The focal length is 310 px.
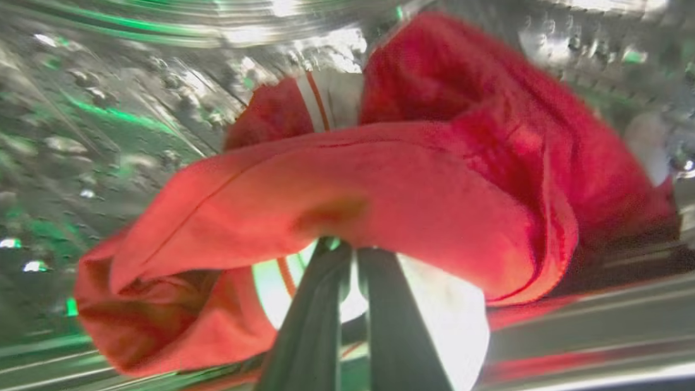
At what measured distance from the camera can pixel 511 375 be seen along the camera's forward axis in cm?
10.6

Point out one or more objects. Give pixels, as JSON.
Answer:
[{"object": "steel drum", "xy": [84, 129]}, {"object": "clothes", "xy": [368, 191]}]

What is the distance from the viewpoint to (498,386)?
0.349ft

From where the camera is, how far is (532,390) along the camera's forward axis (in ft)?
0.336

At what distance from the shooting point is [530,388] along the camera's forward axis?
10.3 centimetres
